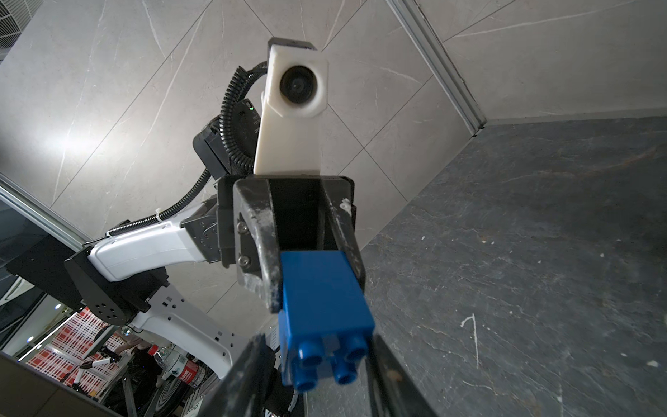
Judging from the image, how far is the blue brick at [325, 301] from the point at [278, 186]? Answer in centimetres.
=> 8.3 centimetres
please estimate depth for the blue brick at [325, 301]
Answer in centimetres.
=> 8.9 centimetres
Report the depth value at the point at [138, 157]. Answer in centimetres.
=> 59.7 centimetres
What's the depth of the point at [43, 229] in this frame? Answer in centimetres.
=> 57.6 centimetres
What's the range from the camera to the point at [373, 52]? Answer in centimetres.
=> 63.8 centimetres
